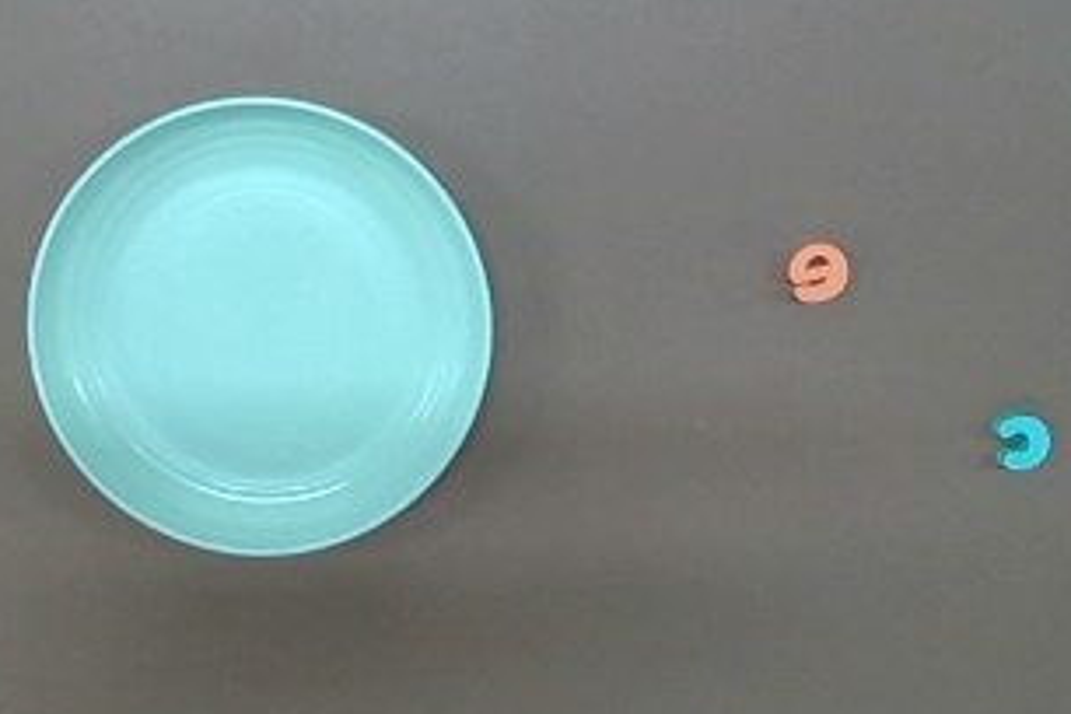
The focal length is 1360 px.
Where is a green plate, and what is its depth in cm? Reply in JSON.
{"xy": [257, 299], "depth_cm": 59.2}
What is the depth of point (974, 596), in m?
0.605
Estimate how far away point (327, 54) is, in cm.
58.5
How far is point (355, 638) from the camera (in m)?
0.615
